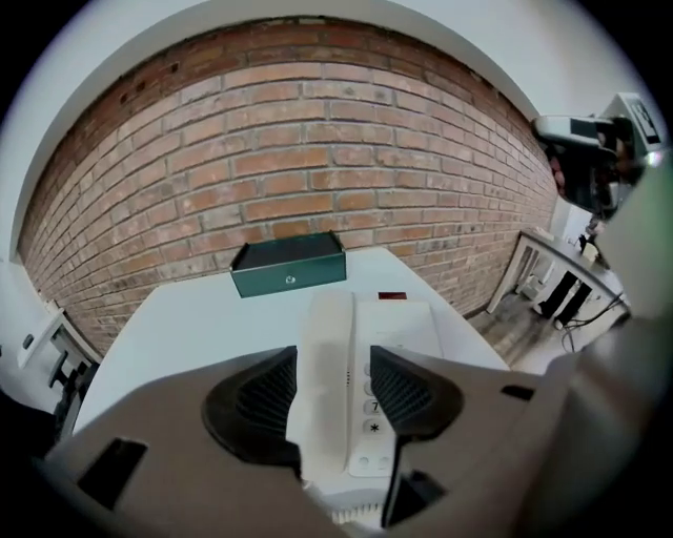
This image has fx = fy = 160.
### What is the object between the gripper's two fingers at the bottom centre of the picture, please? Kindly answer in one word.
Telephone

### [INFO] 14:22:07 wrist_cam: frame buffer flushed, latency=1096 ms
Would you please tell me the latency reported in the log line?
1096 ms

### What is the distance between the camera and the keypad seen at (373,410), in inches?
4.8 in

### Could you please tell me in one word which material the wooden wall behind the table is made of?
Brick

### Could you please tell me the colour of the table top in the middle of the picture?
White

